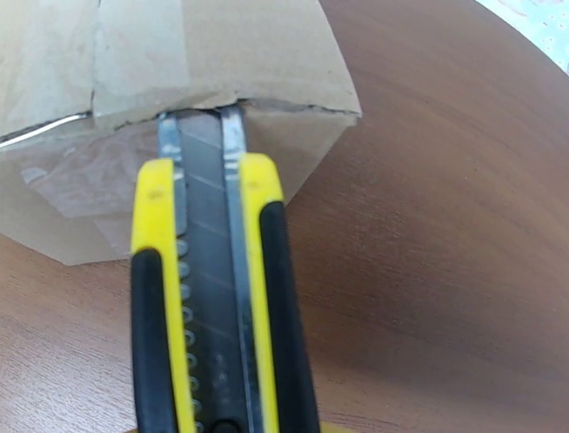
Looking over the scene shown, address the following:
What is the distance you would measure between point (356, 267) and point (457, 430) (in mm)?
163

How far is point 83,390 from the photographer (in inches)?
7.49

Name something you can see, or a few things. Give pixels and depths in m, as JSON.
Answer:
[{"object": "knife", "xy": [209, 305], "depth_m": 0.064}]

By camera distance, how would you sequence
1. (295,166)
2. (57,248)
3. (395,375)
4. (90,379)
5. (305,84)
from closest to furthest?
(305,84) < (295,166) < (57,248) < (90,379) < (395,375)

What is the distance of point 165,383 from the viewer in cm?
5.1

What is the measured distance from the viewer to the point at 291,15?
0.093 metres

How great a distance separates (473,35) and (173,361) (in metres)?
0.473

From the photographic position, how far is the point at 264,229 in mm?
65

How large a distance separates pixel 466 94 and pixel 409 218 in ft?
0.546

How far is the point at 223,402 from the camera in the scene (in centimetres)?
5.8

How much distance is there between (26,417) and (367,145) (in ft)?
1.064

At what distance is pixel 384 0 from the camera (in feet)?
1.113

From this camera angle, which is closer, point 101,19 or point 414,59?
point 101,19

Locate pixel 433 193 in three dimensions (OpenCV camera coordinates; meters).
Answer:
(0.120, -0.020, 0.276)

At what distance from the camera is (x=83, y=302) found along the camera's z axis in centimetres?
20.6

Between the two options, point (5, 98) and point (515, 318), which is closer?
point (5, 98)

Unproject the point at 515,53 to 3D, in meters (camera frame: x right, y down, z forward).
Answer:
(0.322, -0.229, 0.377)

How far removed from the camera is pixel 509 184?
0.988ft
